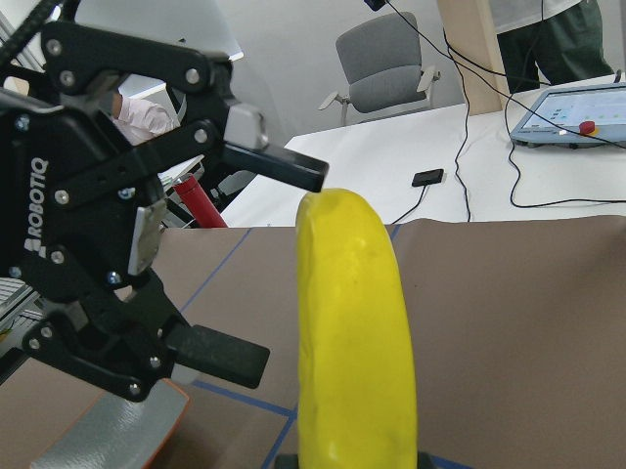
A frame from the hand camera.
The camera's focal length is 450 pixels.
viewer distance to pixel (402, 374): 13 cm
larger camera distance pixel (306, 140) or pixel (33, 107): pixel (306, 140)
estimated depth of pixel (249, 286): 90 cm
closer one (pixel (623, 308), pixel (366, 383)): pixel (366, 383)
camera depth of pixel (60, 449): 67 cm
